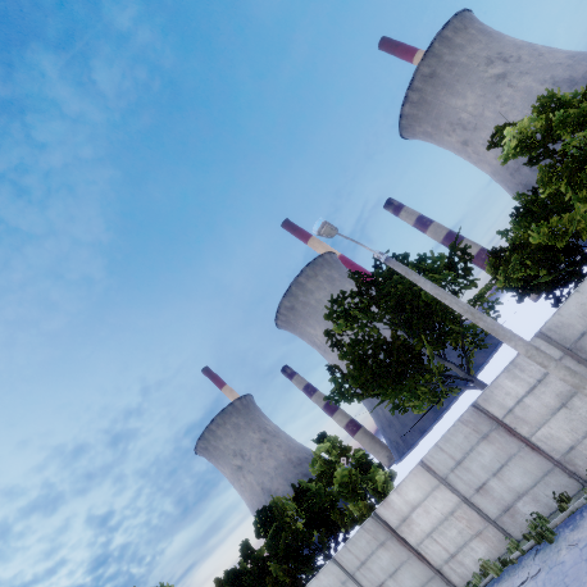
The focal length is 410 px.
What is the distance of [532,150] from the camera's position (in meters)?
14.9

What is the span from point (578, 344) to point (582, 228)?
542 cm

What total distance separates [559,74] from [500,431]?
84.8 m

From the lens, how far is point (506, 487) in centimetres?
1341

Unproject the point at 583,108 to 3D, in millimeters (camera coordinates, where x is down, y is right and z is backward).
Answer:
(-5313, 8462, -13539)

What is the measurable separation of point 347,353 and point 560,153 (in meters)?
9.45

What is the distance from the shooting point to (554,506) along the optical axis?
12.8 metres

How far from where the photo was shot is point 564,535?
11.4m

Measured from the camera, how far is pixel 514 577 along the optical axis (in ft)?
38.7

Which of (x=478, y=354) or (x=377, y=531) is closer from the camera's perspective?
(x=377, y=531)

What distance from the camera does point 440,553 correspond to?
1431 cm

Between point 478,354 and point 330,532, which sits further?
point 478,354

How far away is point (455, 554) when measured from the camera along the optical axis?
46.2ft

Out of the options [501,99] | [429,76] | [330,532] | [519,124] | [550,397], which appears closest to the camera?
[550,397]

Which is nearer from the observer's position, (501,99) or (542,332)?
(542,332)

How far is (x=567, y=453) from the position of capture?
12707 millimetres

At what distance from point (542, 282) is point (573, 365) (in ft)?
20.0

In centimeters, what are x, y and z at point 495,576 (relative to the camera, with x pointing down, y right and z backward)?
(901, 633, -1271)

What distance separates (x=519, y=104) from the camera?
263 ft

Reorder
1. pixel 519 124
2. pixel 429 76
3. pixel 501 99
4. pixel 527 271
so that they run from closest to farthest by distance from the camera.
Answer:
1. pixel 519 124
2. pixel 527 271
3. pixel 501 99
4. pixel 429 76

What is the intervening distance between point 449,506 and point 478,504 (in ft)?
3.16

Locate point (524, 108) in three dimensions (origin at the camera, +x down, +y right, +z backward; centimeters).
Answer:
(-3162, 3997, -7953)

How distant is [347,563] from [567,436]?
30.8 ft
